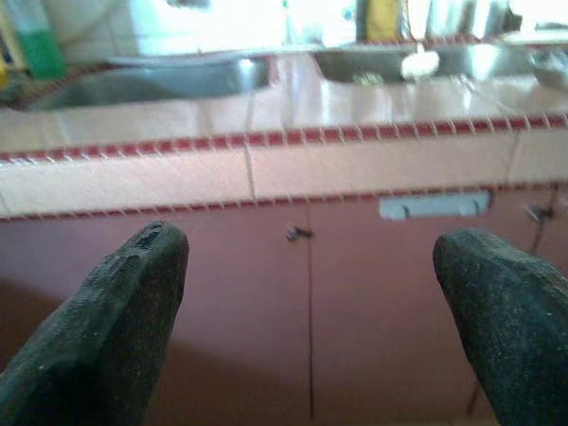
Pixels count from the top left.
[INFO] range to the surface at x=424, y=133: 38.4cm
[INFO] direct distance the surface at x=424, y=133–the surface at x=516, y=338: 34.6cm
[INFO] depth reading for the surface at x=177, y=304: 9.2cm
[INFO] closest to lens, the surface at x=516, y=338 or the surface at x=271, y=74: The surface at x=516, y=338
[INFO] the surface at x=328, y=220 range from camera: 50.3cm
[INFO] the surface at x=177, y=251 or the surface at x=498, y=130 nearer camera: The surface at x=177, y=251
